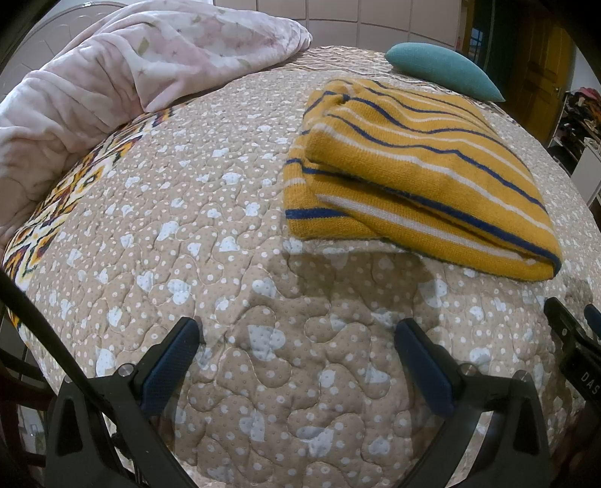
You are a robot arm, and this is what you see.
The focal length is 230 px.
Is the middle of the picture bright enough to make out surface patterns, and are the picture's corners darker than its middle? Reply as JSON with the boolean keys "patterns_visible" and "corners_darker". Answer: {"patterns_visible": true, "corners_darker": true}
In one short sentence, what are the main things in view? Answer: A striped yellow towel, a teal pillow and a pale pink blanket are on a bed, with gripper jaws in front.
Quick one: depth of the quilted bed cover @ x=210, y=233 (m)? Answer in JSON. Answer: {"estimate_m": 0.140}
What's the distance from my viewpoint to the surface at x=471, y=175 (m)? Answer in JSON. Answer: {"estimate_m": 0.103}
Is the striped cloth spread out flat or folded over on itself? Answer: Folded over on itself
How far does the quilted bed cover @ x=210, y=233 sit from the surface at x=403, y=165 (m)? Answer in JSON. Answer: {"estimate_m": 0.119}
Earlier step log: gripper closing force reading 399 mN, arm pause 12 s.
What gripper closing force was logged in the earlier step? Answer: 399 mN
